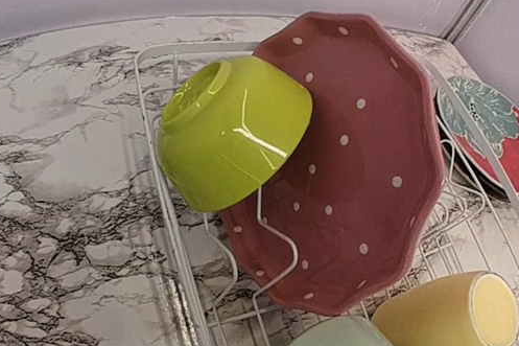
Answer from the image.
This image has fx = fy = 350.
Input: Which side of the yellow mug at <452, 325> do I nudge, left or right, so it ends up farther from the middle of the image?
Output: Left
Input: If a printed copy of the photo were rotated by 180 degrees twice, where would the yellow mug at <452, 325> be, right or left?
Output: Right
